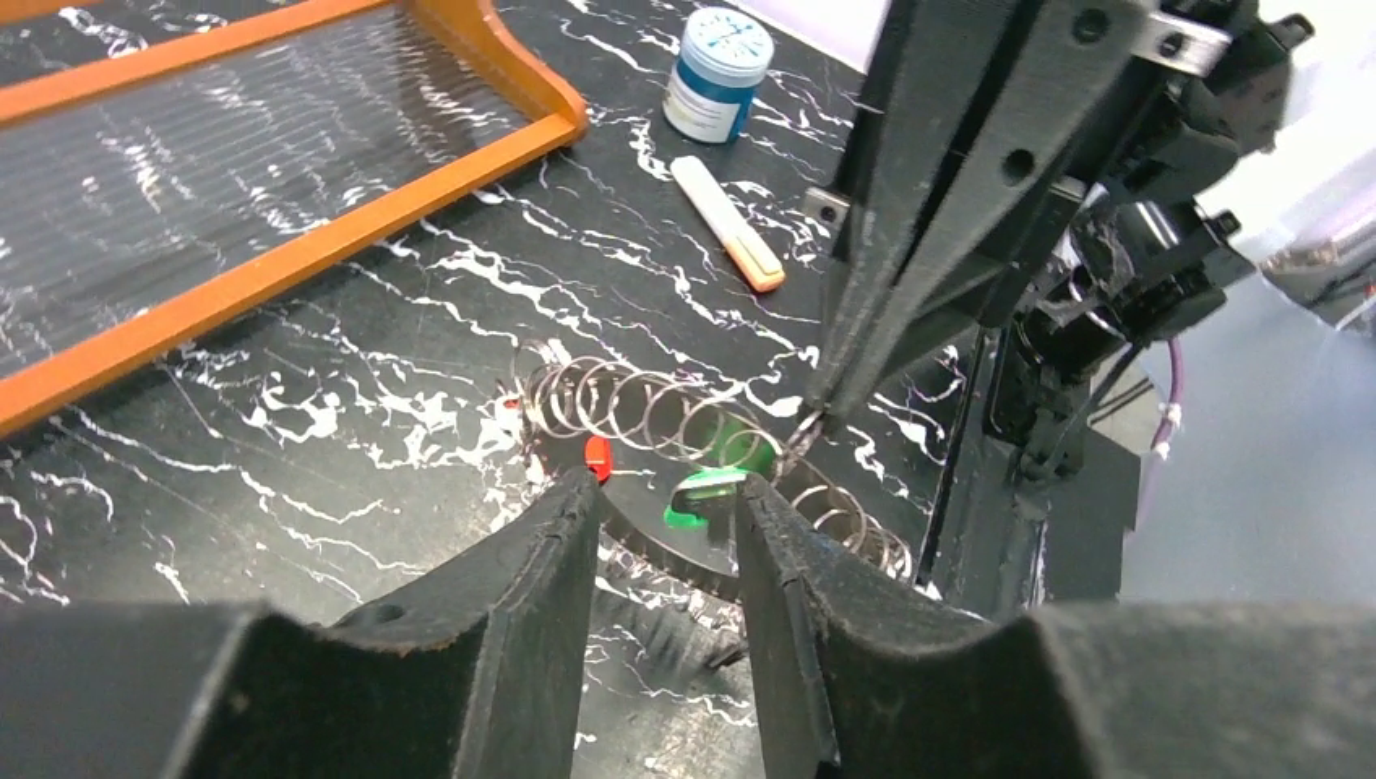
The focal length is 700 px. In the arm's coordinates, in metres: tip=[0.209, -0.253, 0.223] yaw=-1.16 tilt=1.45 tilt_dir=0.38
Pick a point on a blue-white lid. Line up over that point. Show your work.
Blue-white lid: pixel (729, 44)
Going straight down, the gripper lands at: (550, 670)
Gap right in the image ≈ 0.074 m
Gap up in the image ≈ 0.401 m
Image right, in the arm's axes = (cos(yaw), sin(yaw)) = (cos(-1.16), sin(-1.16)) = (0.399, -0.917)
Image up, in the arm's axes = (-sin(yaw), cos(yaw)) = (0.917, 0.399)
Move = gap right × image right + gap up × image up = 0.074 × (0.399, -0.917) + 0.401 × (0.917, 0.399) = (0.397, 0.092) m
New position = tip + move = (0.209, -0.253) + (0.397, 0.092) = (0.606, -0.161) m
Distance to move = √(0.397² + 0.092²) = 0.408 m
Lined up to begin with (within 0.02 m)? 0.408 ≥ 0.02, so no
